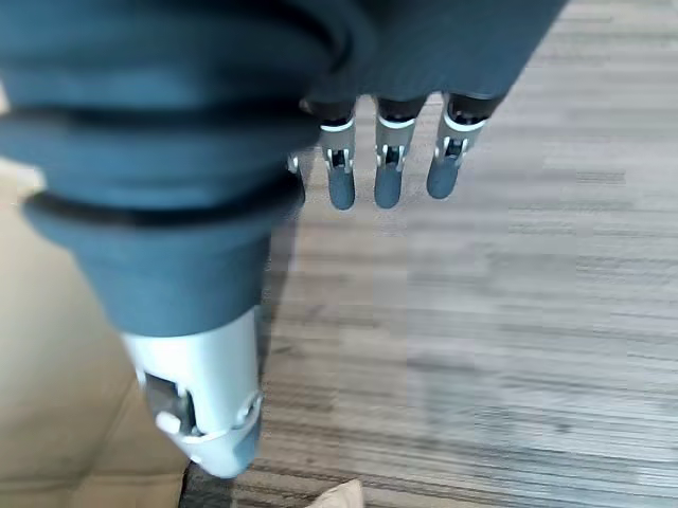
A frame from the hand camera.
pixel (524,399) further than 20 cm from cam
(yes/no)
Yes

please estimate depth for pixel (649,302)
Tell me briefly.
Estimated at 47.5 cm.

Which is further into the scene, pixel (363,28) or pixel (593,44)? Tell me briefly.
Farther: pixel (593,44)

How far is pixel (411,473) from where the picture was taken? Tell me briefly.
42.0 cm from the camera.

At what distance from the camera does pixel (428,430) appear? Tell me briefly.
It's about 43.8 cm away.

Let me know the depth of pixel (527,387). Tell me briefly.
44.6 cm, roughly.

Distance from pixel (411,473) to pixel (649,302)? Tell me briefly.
About 41.3 cm apart.

